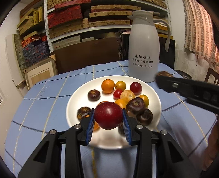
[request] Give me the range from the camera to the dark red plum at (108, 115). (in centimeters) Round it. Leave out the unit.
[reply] 9
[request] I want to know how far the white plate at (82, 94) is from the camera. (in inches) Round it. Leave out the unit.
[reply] 11
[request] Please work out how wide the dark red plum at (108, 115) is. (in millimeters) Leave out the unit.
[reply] 36
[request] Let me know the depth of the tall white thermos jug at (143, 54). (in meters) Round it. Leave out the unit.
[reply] 0.27
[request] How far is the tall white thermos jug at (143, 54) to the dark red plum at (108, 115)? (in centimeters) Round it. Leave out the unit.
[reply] 27
